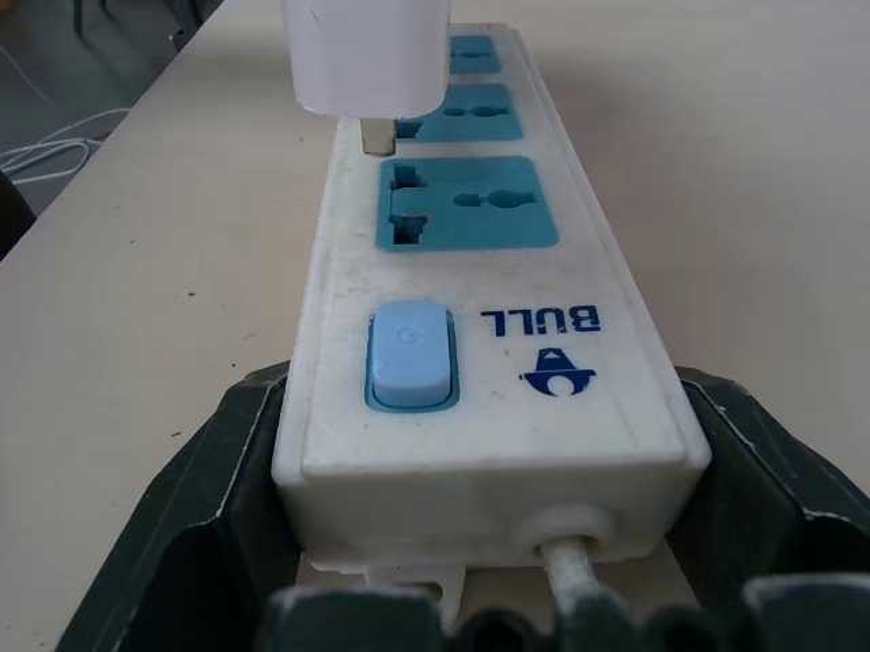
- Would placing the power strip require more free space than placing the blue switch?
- Yes
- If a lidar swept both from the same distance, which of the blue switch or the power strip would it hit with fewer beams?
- The blue switch
